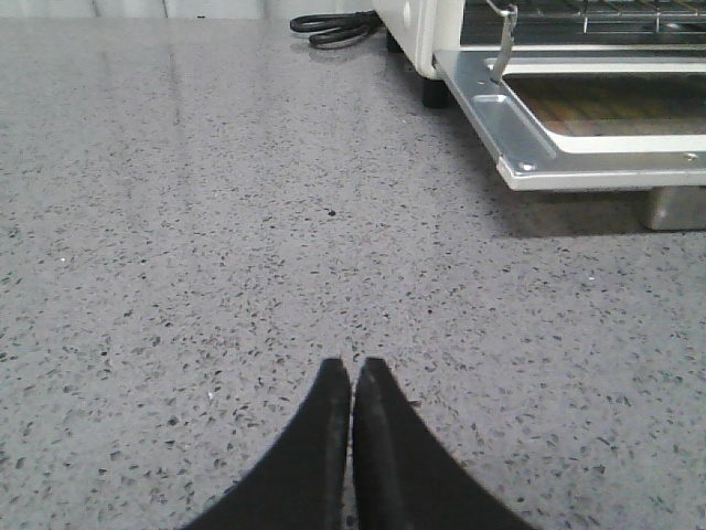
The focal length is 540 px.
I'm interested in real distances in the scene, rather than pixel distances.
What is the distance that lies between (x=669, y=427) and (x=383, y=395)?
11.7cm

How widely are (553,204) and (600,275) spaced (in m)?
0.056

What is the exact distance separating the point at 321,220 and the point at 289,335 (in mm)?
77

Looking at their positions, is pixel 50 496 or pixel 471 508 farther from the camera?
pixel 50 496

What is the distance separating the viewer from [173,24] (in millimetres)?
557

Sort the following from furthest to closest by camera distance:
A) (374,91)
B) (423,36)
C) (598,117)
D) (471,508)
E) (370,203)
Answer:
(374,91) > (598,117) > (423,36) > (370,203) > (471,508)

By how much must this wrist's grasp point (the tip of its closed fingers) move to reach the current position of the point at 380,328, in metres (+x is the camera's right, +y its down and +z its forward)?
(0.010, -0.002, 0.079)

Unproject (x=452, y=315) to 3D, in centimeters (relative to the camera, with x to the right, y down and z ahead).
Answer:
(3.7, 2.7, 20.2)

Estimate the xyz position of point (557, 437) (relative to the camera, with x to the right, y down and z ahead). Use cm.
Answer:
(5.9, 5.7, 16.0)

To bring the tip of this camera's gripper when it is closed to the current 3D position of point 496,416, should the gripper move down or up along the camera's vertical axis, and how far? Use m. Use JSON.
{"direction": "down", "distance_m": 0.020}

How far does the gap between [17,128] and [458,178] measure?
0.877ft

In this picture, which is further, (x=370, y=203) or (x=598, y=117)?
(x=598, y=117)

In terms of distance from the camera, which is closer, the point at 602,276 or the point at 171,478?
the point at 171,478

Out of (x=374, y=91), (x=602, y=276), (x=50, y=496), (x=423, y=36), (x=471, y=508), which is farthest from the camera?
(x=374, y=91)

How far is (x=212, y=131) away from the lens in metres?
0.337

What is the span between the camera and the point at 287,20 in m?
0.587

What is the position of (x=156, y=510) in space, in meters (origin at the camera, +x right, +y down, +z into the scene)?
(-0.051, 0.068, 0.140)

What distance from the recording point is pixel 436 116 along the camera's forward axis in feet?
1.199

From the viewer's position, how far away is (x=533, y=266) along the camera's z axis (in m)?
0.228

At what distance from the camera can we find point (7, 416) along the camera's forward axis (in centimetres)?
16.3

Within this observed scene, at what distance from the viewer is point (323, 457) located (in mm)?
76

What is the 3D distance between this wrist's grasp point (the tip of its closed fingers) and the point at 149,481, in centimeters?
6.9

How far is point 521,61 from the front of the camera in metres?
0.333

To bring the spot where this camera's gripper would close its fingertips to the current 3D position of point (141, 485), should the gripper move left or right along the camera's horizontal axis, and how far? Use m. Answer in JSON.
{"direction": "left", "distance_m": 0.056}

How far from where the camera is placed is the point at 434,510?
0.063 meters

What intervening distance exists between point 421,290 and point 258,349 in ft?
0.221

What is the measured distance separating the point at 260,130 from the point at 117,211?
0.368ft
